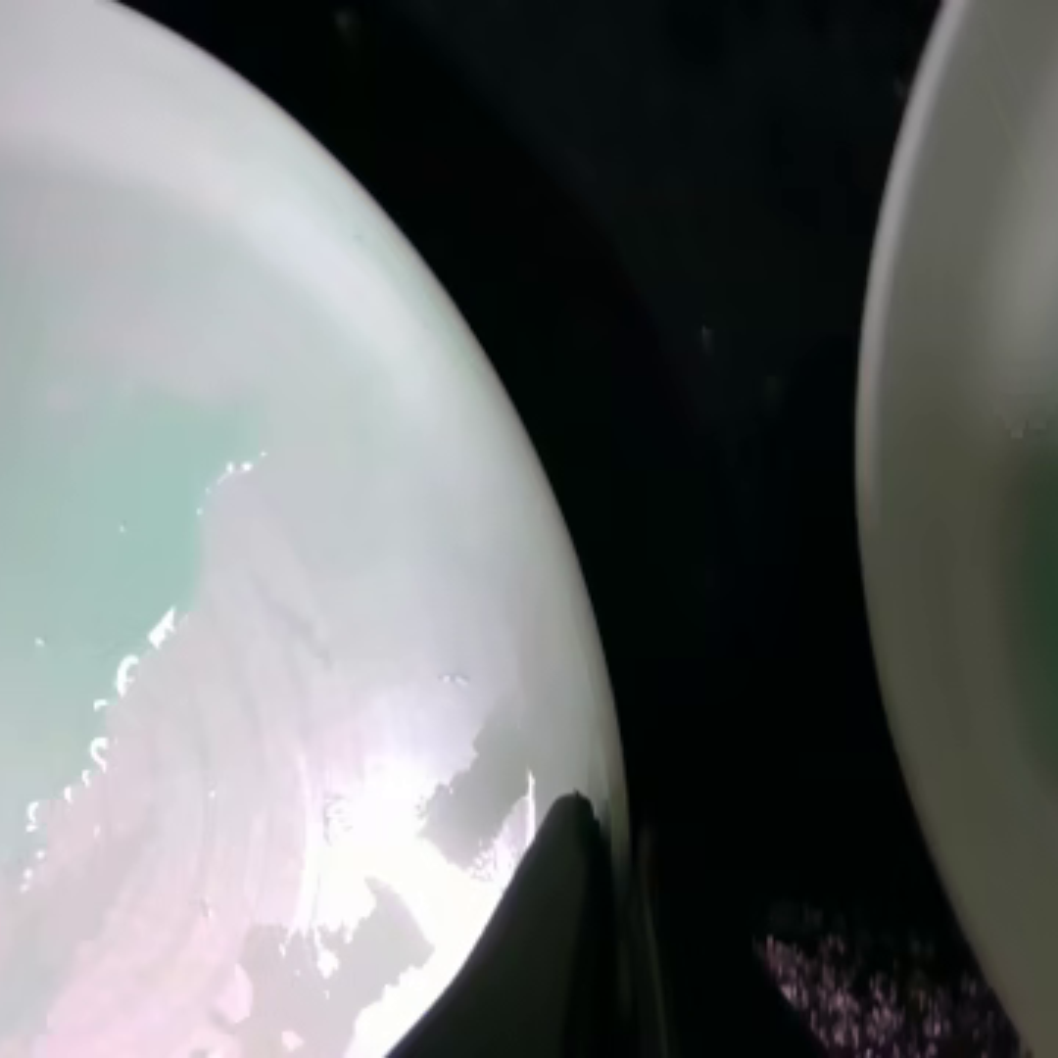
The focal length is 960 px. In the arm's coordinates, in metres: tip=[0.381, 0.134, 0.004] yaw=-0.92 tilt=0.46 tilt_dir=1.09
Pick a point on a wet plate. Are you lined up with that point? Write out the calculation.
Wet plate: pixel (22, 589)
Going straight down, the gripper lands at: (621, 840)
Offset right in the image ≈ -0.078 m
Offset up in the image ≈ 0.026 m
Image right, in the arm's axes = (cos(yaw), sin(yaw)) = (cos(-0.92), sin(-0.92)) = (0.606, -0.796)
Image up, in the arm's axes = (-sin(yaw), cos(yaw)) = (0.796, 0.606)
Move = offset right * image right + offset up * image up = -0.078 * (0.606, -0.796) + 0.026 * (0.796, 0.606) = (-0.027, 0.078) m
Target = tip + move = (0.381, 0.134) + (-0.027, 0.078) = (0.354, 0.212) m
Distance to move = sqrt((-0.027)^2 + 0.078^2) = 0.083 m
Lined up (within 0.02 m)? 0.083 >= 0.02, so no
